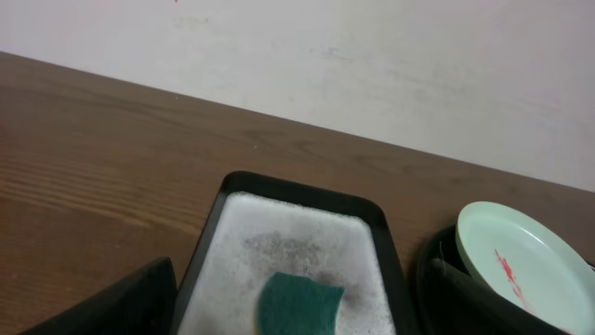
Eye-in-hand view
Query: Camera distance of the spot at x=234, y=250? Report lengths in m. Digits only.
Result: 0.288
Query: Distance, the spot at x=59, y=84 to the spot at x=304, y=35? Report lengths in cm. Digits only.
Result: 41.4
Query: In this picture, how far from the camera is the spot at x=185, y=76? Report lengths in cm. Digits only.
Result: 55.9
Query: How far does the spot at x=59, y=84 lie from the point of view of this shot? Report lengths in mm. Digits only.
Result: 488
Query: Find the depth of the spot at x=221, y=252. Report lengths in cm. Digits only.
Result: 28.2
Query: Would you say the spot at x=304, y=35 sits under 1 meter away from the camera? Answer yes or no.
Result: yes
